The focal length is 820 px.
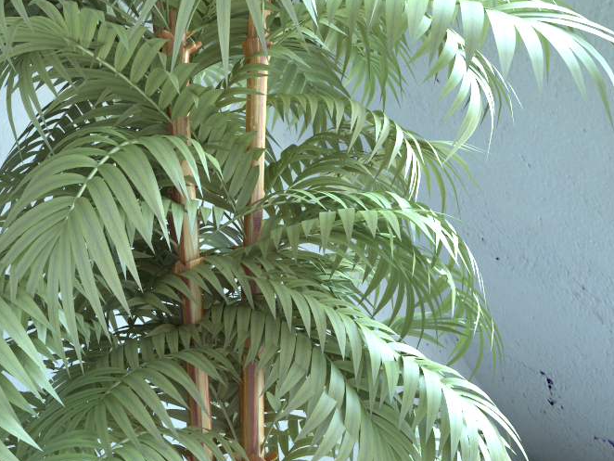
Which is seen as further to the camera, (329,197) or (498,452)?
(329,197)

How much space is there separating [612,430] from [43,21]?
228 centimetres

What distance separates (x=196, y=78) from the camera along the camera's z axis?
141 centimetres

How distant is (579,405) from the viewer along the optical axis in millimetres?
2550

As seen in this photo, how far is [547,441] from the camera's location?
283 centimetres

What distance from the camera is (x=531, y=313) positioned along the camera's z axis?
2.37 m

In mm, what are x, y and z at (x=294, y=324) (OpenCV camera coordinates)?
(-14, 100, 888)

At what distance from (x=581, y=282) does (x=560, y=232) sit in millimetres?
169

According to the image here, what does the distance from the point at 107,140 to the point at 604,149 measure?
4.26 feet

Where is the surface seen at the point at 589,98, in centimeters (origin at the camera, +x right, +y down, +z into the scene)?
(57, -27, 171)

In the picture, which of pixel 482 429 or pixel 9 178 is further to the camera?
pixel 9 178

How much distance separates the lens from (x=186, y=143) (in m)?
0.91

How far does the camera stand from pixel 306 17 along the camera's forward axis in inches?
36.6

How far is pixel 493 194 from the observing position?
211 cm

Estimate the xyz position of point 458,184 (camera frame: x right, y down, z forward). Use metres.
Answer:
(0.39, -0.12, 2.17)

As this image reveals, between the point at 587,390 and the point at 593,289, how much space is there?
18.5 inches

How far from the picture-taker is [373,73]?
49.9 inches

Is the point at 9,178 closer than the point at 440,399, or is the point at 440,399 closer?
the point at 440,399

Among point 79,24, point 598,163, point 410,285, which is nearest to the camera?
point 79,24

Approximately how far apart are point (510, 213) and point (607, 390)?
0.65 meters

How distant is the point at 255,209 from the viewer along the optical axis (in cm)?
96

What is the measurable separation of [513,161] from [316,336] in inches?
48.9

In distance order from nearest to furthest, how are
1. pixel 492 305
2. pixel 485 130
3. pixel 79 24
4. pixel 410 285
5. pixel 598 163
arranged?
pixel 79 24
pixel 410 285
pixel 598 163
pixel 485 130
pixel 492 305
